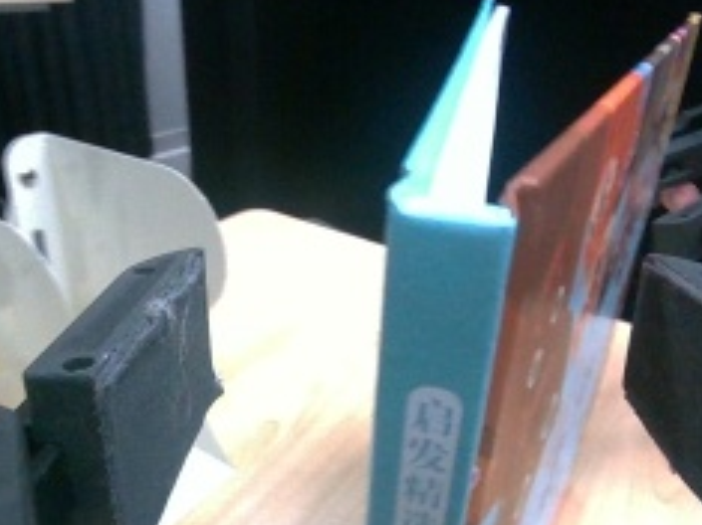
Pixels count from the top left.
Input: Could you figure out which of pixel (150, 237) and pixel (219, 410) is farther away?
Output: pixel (219, 410)
Input: Can you tell how far pixel (159, 34) is from the camera (inches)?
Output: approximately 96.0 inches
Input: Which is nearer to the camera, would you say: pixel (67, 93) or pixel (324, 472)?
Output: pixel (324, 472)
Input: What's the camera's distance to pixel (243, 505) (inches)?
Output: approximately 13.8 inches
Input: How far is pixel (150, 237) located from pixel (219, 410) (inches)?
Output: approximately 5.4 inches
